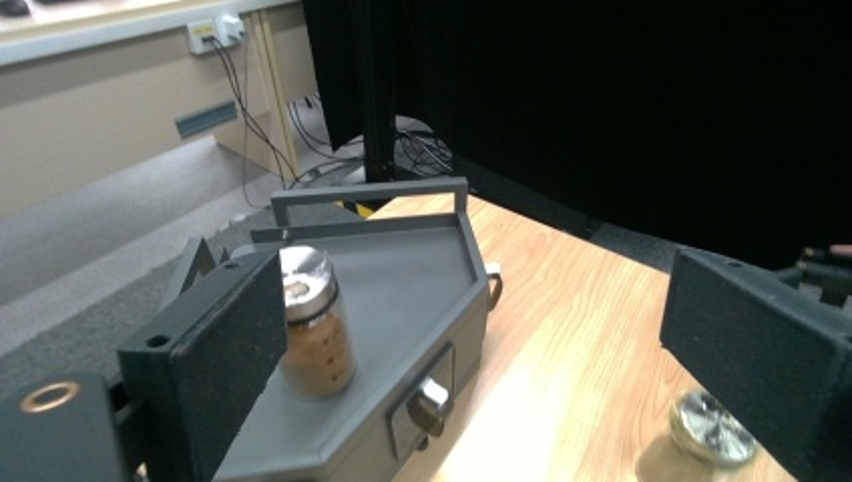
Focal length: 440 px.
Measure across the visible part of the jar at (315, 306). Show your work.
True size ≈ 12.5 cm
Opposite edges: (314, 249), (319, 395)
Size in the image = √((319 − 314)² + (395 − 249)²) = 146 px
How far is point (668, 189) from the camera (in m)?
0.947
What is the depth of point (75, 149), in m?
1.233
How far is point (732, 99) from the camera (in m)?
0.786
